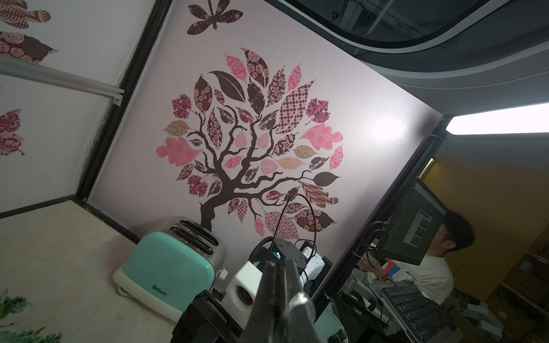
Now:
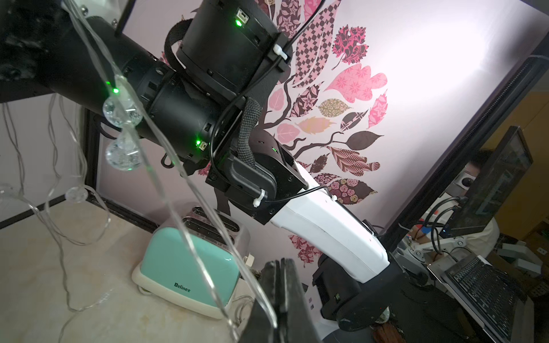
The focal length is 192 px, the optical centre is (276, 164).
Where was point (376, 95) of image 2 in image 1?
[335, 146]
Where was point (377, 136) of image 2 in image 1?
[336, 177]
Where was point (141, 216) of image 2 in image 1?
[125, 228]
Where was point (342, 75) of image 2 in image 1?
[312, 129]
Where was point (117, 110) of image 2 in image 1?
moved
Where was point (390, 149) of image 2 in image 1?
[345, 188]
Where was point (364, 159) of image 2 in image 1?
[327, 194]
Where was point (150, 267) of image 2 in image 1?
[133, 269]
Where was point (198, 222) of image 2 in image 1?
[184, 232]
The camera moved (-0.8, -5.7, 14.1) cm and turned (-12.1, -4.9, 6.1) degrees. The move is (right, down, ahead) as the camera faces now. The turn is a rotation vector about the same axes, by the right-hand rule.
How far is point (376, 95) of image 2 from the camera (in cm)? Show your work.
Same point in image 1: (335, 146)
Lens distortion: small
With the camera's turn undone = (335, 146) rotated by (12.1, 4.9, -6.1) degrees = (352, 95)
Disparity in x = 352 − 376 = -24 px
Pixels from centre = 352 − 276 = 76 px
Depth = (focal length × move right − pixels from centre × move ahead) / disparity = (192 × (-0.8) − 76 × 14.1) / (-24) = (-153.6 − 1071.6) / (-24) = -1225.2 / (-24) = 51.1 cm
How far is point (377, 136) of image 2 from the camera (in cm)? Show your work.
Same point in image 1: (336, 177)
Lens distortion: small
With the camera's turn undone = (336, 177) rotated by (12.1, 4.9, -6.1) degrees = (354, 128)
Disparity in x = 354 − 377 = -23 px
Pixels from centre = 354 − 276 = 78 px
Depth = (focal length × move right − pixels from centre × move ahead) / disparity = (192 × (-0.8) − 78 × 14.1) / (-23) = (-153.6 − 1099.8) / (-23) = -1253.4 / (-23) = 54.5 cm
